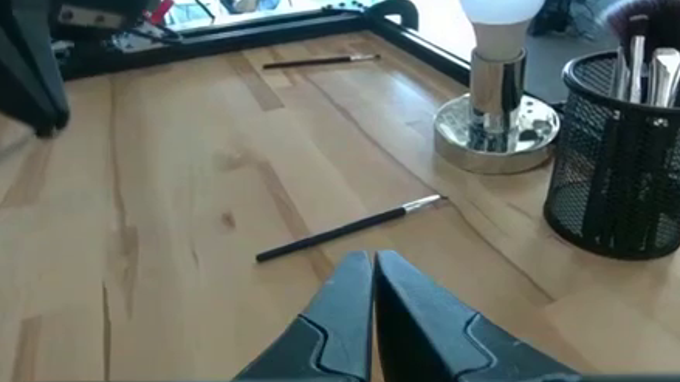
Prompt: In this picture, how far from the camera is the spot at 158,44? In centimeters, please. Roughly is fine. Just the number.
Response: 64

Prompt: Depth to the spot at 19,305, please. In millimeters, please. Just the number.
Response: 287

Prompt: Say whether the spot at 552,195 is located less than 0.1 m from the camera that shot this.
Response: no

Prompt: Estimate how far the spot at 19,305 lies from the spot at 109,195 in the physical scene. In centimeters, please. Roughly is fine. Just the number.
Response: 11

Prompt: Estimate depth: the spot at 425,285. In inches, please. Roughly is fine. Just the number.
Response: 3

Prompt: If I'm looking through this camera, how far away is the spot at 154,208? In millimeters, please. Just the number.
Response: 365

